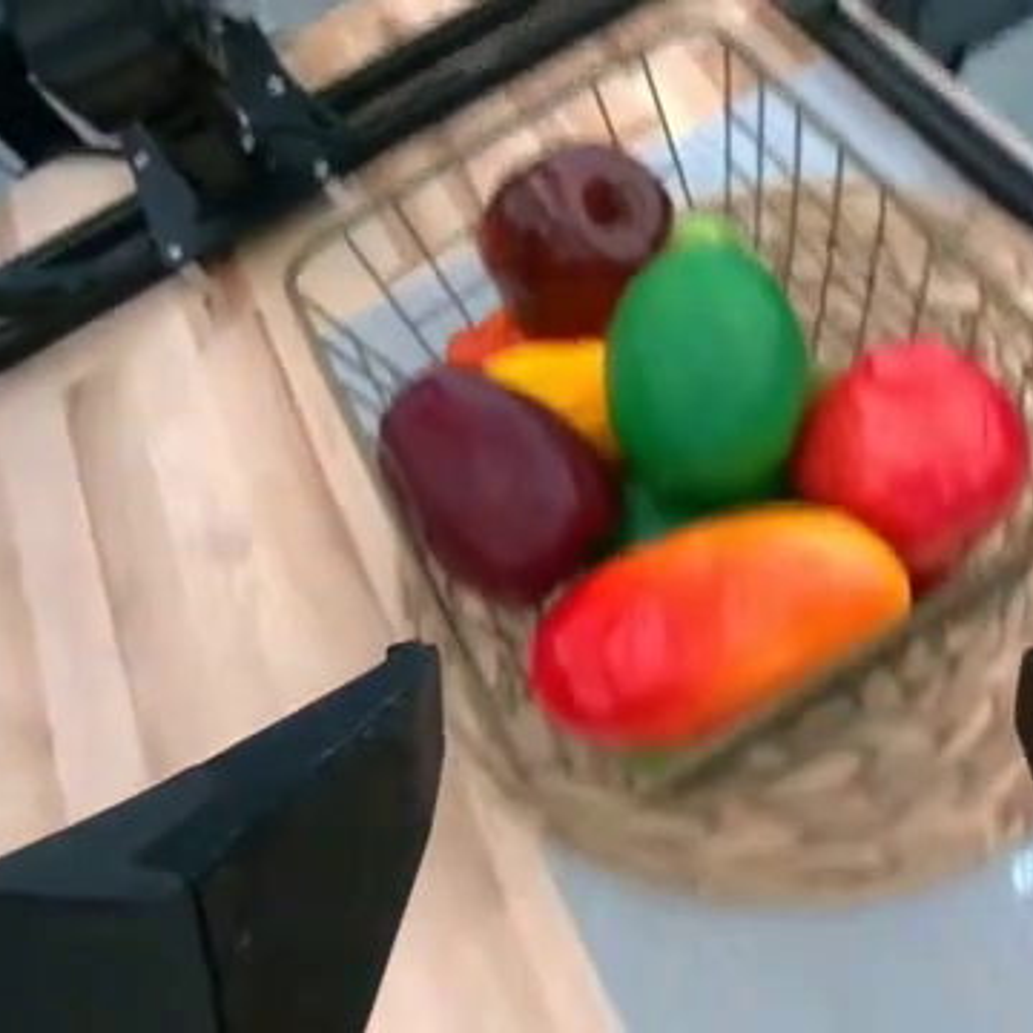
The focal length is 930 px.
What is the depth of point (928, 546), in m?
0.305
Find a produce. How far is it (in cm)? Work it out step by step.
Position in the image: (727, 690)
Opposite edges: (544, 713), (874, 533)
Size in the image = sqrt((874 - 544)^2 + (713 - 533)^2) = 376 px
Actual size: about 11.6 cm
Depth = focal length * actual size / size in the image = 930 * 11.6 / 376 = 28.7 cm
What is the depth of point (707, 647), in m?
0.269
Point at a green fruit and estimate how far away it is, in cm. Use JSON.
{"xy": [704, 362], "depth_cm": 29.0}
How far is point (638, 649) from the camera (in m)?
0.270
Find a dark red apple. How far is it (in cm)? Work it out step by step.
Position in the image: (575, 233)
Opposite edges: (512, 313), (627, 152)
Size in the image = sqrt((627 - 512)^2 + (313 - 152)^2) = 198 px
Actual size: about 8.0 cm
Depth = focal length * actual size / size in the image = 930 * 8.0 / 198 = 37.6 cm
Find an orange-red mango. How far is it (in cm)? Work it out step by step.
Position in the image: (718, 621)
Opposite edges: (544, 711), (873, 534)
Size in the image = sqrt((873 - 544)^2 + (711 - 534)^2) = 374 px
Actual size: about 11.5 cm
Depth = focal length * actual size / size in the image = 930 * 11.5 / 374 = 28.6 cm
